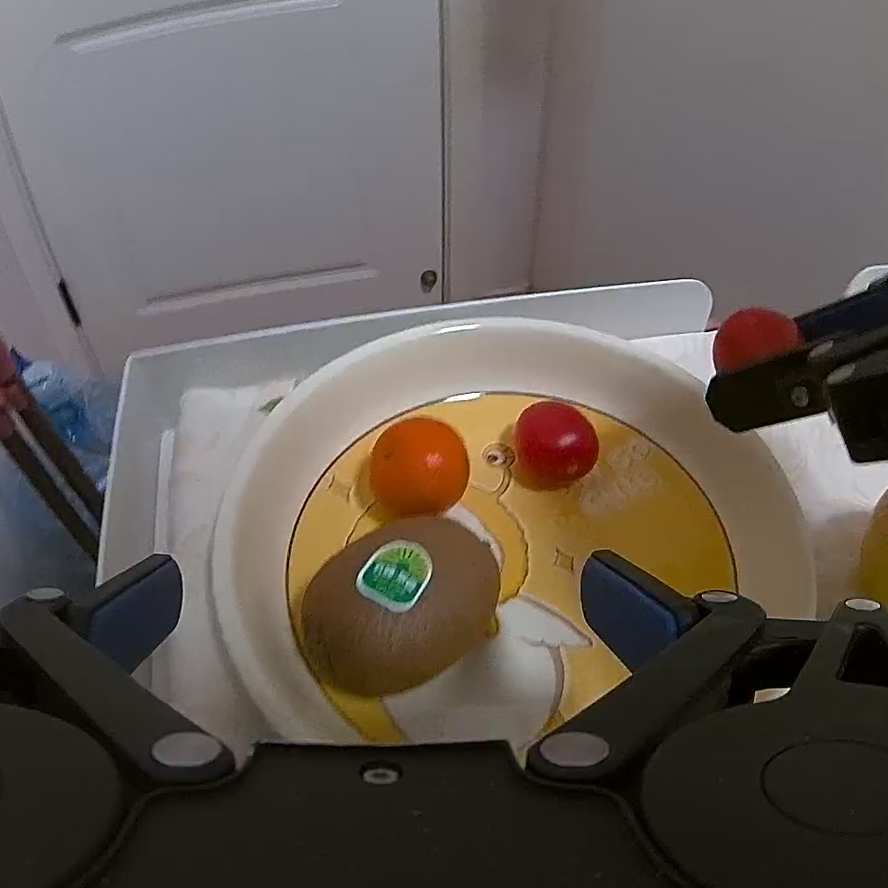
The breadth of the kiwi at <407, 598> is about 63 millimeters.
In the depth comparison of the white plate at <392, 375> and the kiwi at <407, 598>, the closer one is the kiwi.
